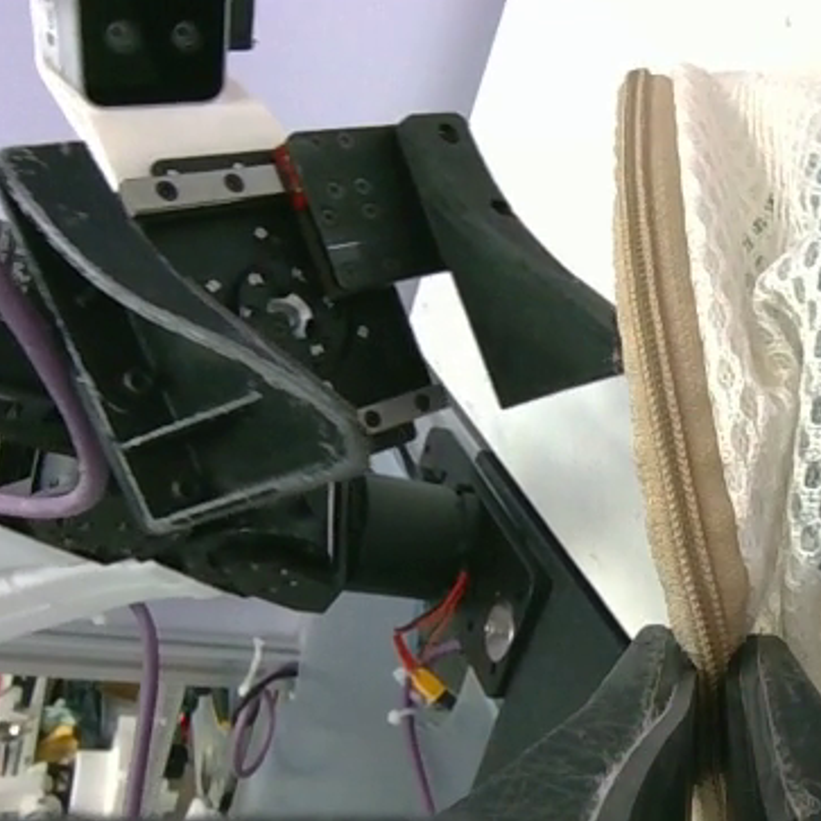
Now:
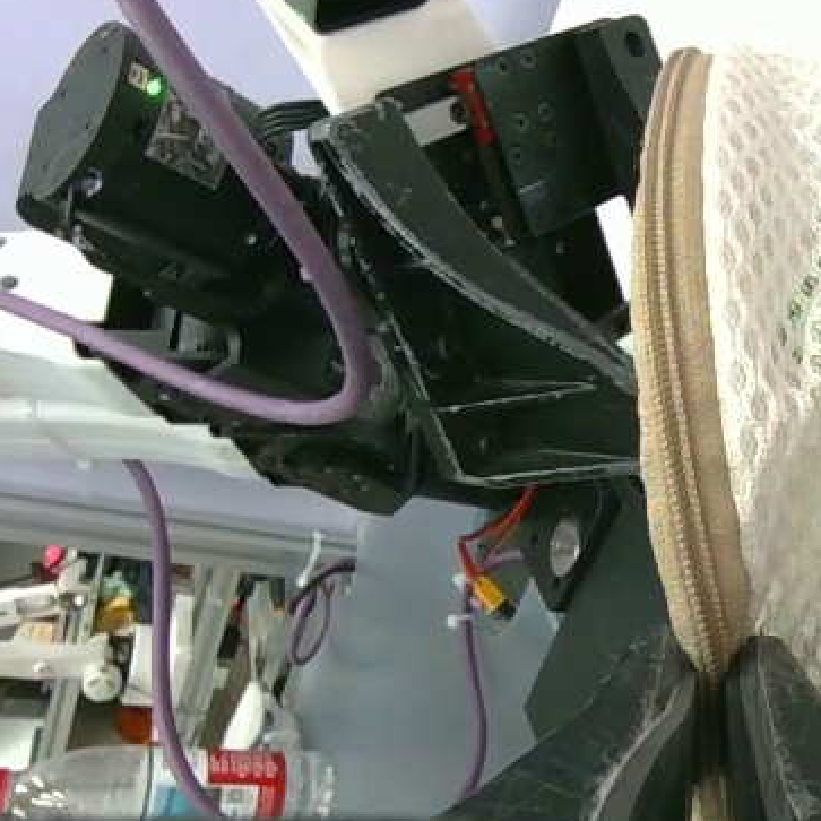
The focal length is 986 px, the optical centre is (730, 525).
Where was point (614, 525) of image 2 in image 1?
[547, 605]
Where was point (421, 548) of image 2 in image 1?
[359, 646]
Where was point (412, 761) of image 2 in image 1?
out of view
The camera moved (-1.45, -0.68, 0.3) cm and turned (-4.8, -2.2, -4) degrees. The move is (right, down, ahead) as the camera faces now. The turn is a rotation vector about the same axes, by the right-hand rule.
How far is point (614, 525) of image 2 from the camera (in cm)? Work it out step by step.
Match in image 1: (547, 605)
Lens distortion: small
Without the rotation = (547, 605) rotated by (4.8, 2.2, 4) degrees = (584, 511)
Parallax in x = 584 − 614 = -30 px
Pixels from centre = 584 − 730 = -146 px
Depth = (focal length × move right − pixels from centre × move ahead) / parallax = (986 × (-1.45) − (-146) × 0.3) / (-30) = (-1429.7 − (-43.8)) / (-30) = -1385.9 / (-30) = 46.2 cm
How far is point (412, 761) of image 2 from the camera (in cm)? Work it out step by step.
Match in image 1: out of view, so can't triangulate
Depth ≈ 62.5 cm
